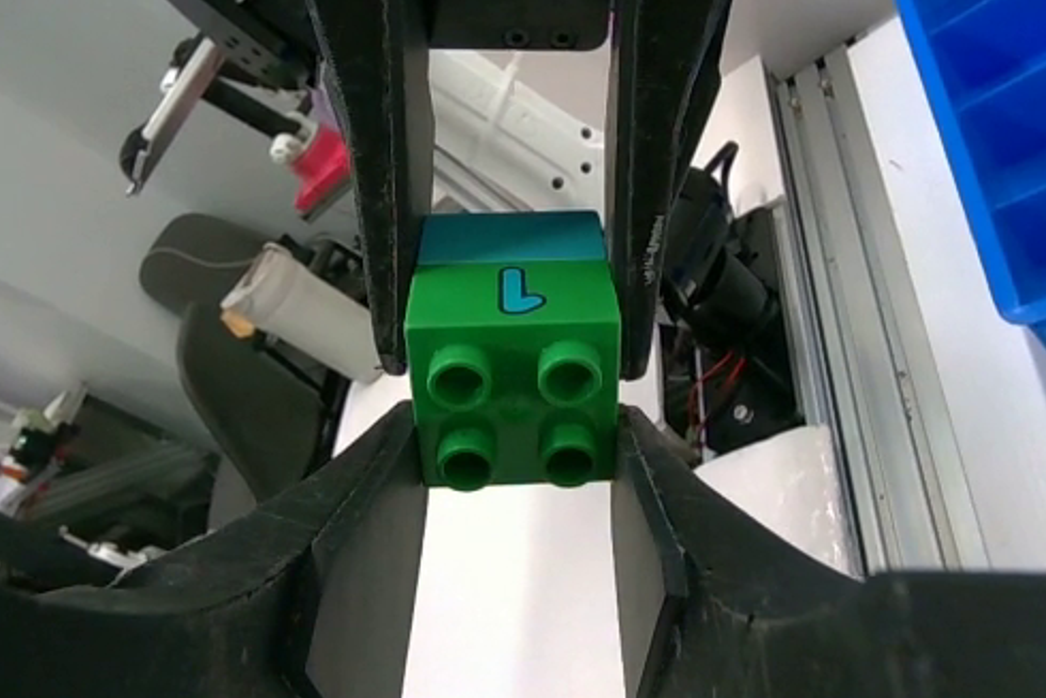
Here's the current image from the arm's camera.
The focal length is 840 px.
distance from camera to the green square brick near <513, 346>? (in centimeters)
~12.2 centimeters
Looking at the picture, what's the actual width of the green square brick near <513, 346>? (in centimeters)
~3.1 centimeters
